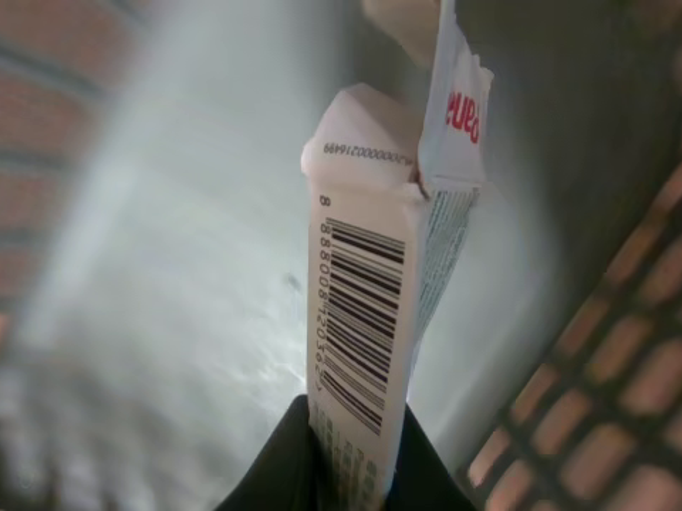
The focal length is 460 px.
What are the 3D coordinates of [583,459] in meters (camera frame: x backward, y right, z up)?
(-0.176, 0.092, -0.078)

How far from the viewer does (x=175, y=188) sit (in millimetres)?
244

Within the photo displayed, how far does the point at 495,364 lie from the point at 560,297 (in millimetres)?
46

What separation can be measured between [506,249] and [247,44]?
168 millimetres

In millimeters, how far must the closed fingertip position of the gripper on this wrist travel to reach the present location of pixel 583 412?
140

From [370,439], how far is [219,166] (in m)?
0.202

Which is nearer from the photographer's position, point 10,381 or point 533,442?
point 533,442

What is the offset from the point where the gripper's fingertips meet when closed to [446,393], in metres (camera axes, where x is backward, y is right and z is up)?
(-0.141, 0.056, -0.037)

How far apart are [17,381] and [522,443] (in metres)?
0.262

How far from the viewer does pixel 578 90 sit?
0.223 m

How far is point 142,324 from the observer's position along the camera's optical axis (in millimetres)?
252

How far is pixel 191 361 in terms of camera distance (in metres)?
0.253

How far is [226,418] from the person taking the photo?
0.837 feet

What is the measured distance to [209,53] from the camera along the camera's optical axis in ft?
0.759

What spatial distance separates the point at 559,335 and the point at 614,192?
0.075 meters

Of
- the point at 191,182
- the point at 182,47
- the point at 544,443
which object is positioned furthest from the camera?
the point at 191,182

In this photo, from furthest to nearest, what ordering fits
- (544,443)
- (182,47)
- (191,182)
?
(191,182) > (182,47) > (544,443)

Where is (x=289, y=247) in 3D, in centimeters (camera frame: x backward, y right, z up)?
(-24.3, -2.7, 0.4)

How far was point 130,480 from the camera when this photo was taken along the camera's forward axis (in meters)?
0.262

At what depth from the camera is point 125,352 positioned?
0.254 m

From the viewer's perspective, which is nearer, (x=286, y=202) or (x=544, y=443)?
(x=544, y=443)

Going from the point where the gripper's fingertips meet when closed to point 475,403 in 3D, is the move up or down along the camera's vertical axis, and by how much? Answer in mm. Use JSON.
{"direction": "down", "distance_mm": 41}

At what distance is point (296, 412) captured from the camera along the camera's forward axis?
8.4 cm

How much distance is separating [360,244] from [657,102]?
0.219 m

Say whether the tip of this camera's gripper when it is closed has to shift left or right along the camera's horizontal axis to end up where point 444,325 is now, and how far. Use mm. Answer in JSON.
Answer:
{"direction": "right", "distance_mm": 53}

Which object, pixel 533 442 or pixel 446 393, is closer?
pixel 533 442

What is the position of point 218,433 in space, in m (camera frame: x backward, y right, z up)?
(-0.256, -0.069, -0.100)
